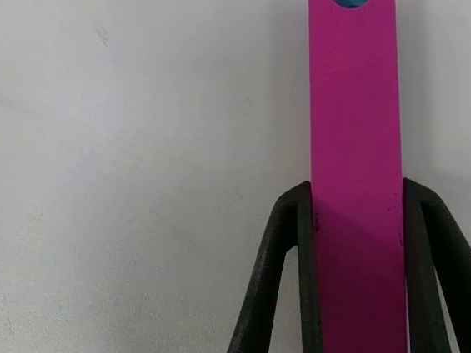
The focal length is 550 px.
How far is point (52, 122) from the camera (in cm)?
12.5
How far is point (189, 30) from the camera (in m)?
0.13
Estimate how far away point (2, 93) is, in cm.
12.5
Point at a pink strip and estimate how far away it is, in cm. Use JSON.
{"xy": [356, 171], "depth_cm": 11.6}
